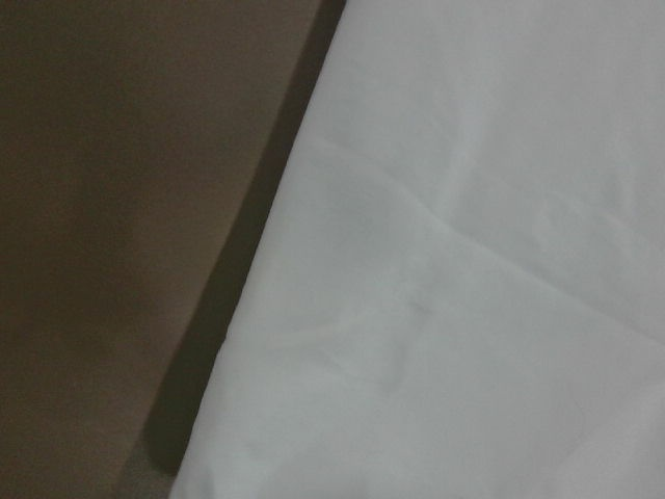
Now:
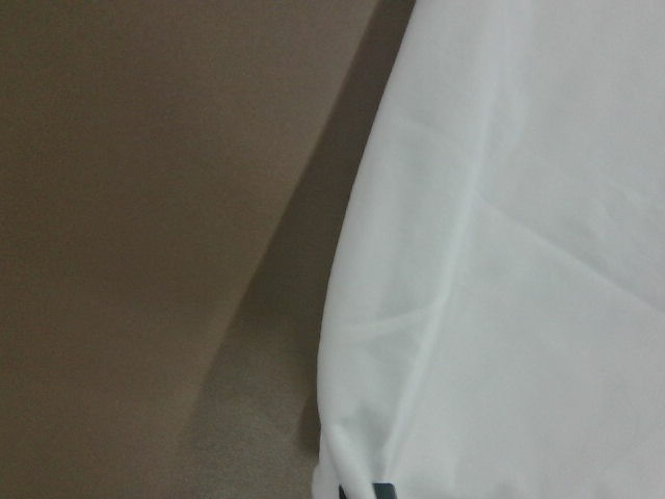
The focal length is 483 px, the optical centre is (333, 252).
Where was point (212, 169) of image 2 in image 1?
[167, 187]
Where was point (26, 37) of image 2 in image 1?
out of view
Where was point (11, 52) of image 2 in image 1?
out of view
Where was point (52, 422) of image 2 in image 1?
out of view
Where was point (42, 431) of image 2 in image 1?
out of view
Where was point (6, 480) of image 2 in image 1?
out of view
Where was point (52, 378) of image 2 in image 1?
out of view
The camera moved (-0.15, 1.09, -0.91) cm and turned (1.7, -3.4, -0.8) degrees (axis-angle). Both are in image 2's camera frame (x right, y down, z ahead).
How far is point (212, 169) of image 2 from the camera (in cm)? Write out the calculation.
In image 1: (167, 187)
Lens distortion: small
Without the rotation = (167, 187) rotated by (-1.7, 3.4, 0.8) degrees = (200, 201)
Shift in y = 201 − 169 = 32 px
Pixels from centre = 201 − 252 = -51 px
Depth = (focal length × move down − pixels from centre × move ahead) ÷ shift = (483 × 1.09 − (-51) × (-0.91)) ÷ 32 = (526.47 − 46.41) ÷ 32 = 480.06 ÷ 32 = 15.0 cm
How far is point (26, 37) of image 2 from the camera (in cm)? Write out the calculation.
In image 1: out of view, so can't triangulate
Depth by eye ≈ 13.5 cm
